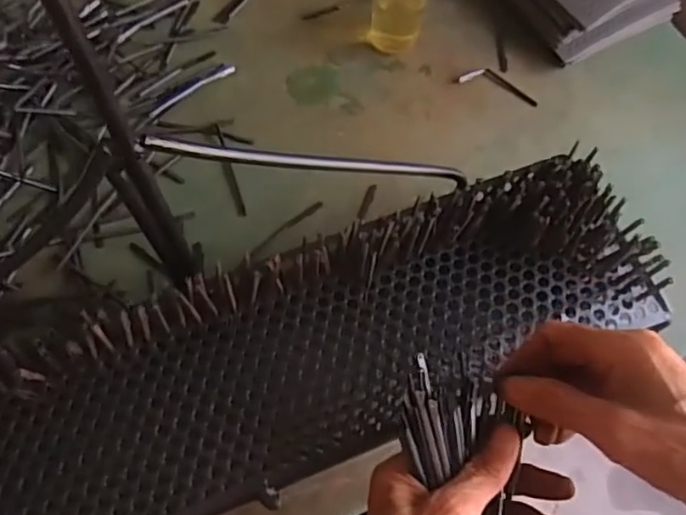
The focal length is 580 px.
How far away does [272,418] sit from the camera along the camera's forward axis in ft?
1.203

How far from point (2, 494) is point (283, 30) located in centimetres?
47.4

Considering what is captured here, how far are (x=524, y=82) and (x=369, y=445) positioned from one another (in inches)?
16.23

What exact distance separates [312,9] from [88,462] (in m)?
0.479

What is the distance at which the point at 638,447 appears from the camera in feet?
0.905

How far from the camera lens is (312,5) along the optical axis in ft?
2.005

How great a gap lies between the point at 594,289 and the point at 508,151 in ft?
0.667

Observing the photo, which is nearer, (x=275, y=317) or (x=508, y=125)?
(x=275, y=317)

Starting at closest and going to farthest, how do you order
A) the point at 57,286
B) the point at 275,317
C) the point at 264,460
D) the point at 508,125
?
1. the point at 264,460
2. the point at 275,317
3. the point at 57,286
4. the point at 508,125

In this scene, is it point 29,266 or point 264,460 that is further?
point 29,266

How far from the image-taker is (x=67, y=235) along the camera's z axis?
49.5 cm

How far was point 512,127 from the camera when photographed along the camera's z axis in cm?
57.7

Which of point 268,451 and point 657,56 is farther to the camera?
point 657,56

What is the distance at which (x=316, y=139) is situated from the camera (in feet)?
1.795

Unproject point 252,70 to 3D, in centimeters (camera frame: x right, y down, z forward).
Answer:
(-9.0, -18.7, 57.7)

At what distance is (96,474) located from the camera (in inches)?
13.70

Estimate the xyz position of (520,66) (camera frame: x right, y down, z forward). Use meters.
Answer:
(0.183, -0.198, 0.607)

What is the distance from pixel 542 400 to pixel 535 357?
31 millimetres

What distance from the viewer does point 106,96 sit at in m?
0.235

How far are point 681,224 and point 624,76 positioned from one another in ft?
0.557

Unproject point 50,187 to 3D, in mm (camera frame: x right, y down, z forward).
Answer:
(-256, -61, 502)

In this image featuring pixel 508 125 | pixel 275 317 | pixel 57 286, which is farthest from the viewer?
pixel 508 125

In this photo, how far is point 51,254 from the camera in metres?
0.482
